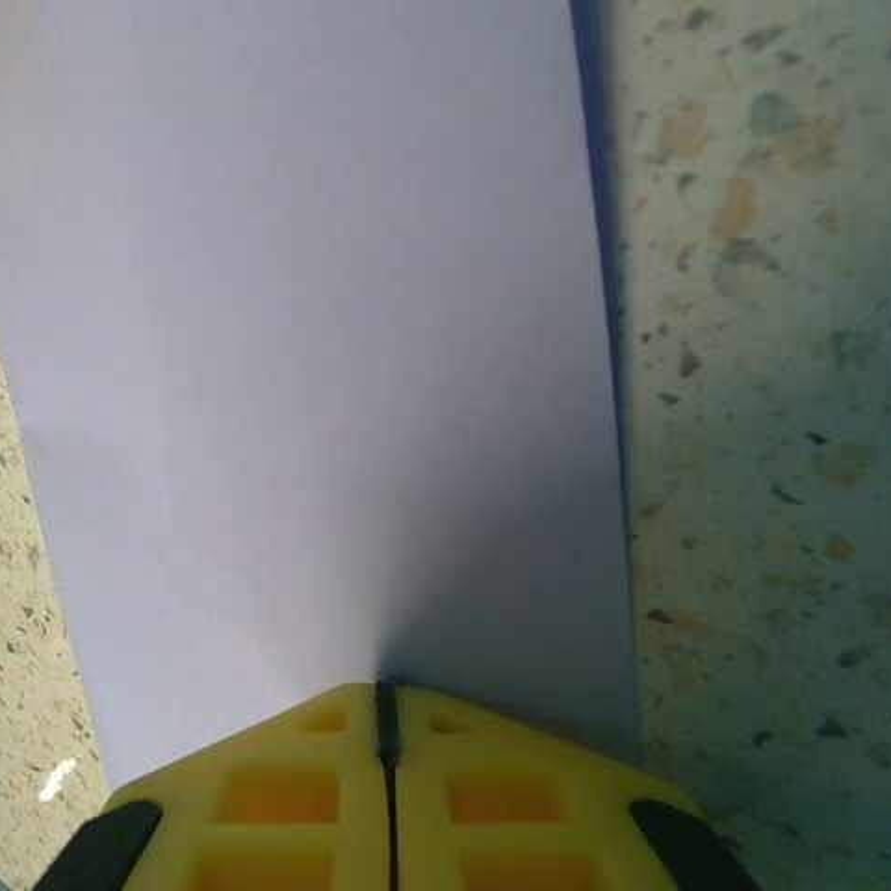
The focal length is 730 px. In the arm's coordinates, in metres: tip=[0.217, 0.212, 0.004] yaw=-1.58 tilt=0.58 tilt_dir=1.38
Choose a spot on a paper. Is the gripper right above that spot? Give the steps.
Paper: at (283, 236)
Spot straight below the gripper: (396, 720)
Gap right in the picture ≈ -0.013 m
Gap up in the picture ≈ 0.060 m
Picture right, in the arm's axes = (cos(yaw), sin(yaw)) = (cos(-1.58), sin(-1.58)) = (-0.009, -1.000)
Picture up, in the arm's axes = (-sin(yaw), cos(yaw)) = (1.000, -0.009)
Move = gap right × picture right + gap up × picture up = -0.013 × (-0.009, -1.000) + 0.060 × (1.000, -0.009) = (0.060, 0.012) m
Goal = tip + move = (0.217, 0.212) + (0.060, 0.012) = (0.277, 0.224) m
Distance to move = √(0.060² + 0.012²) = 0.061 m
Lined up (within 0.02 m)? 0.061 ≥ 0.02, so no
